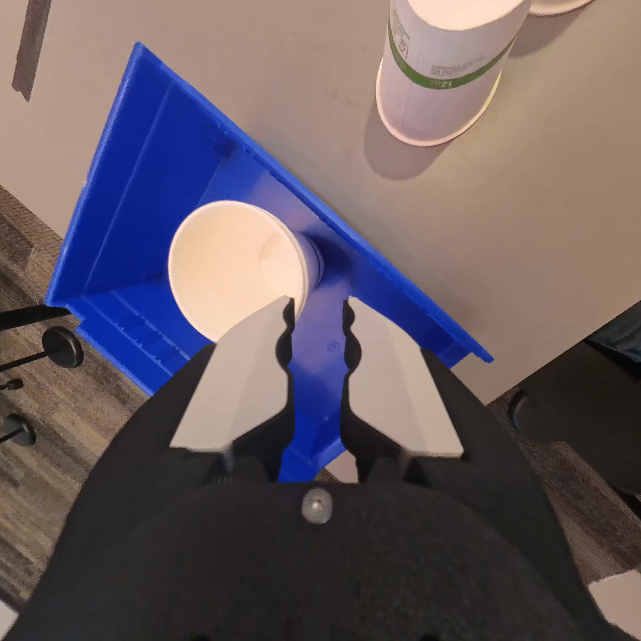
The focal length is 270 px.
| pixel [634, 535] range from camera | 104.8 centimeters |
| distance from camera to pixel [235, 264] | 17.9 centimeters |
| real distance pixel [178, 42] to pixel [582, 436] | 57.5 centimeters |
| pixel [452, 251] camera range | 24.0 centimeters |
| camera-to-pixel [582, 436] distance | 30.5 centimeters |
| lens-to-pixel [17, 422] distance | 175.1 centimeters |
